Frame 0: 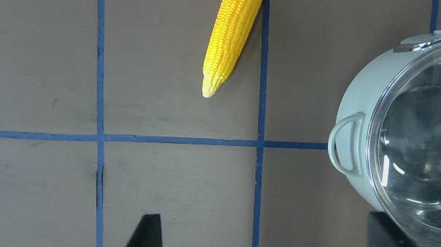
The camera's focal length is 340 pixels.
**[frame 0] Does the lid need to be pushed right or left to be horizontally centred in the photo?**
left

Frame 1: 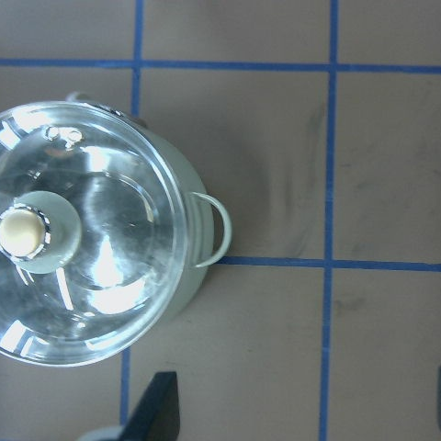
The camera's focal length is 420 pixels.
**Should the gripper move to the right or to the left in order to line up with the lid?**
left

